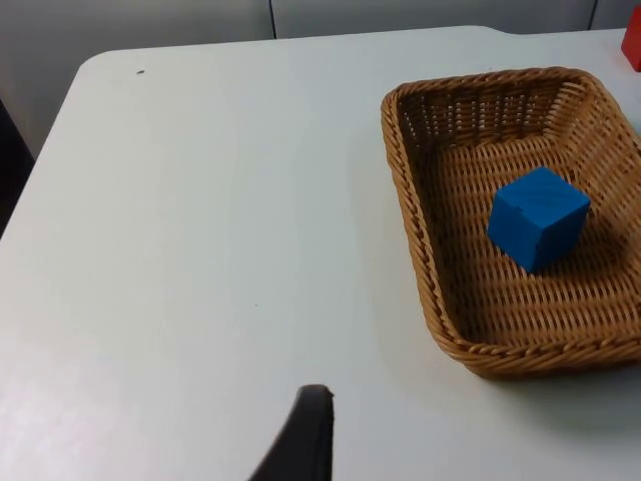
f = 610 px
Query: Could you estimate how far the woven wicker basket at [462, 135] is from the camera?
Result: It's roughly 59.0 centimeters from the lens.
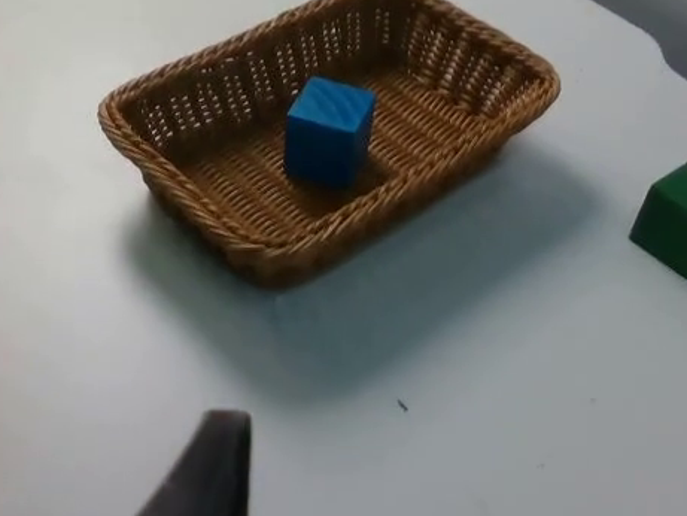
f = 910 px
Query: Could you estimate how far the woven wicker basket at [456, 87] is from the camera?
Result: It's roughly 72.2 centimeters from the lens.
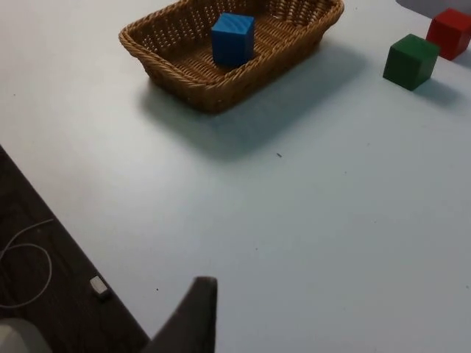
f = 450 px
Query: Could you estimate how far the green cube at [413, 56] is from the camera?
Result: It's roughly 60.2 centimeters from the lens.
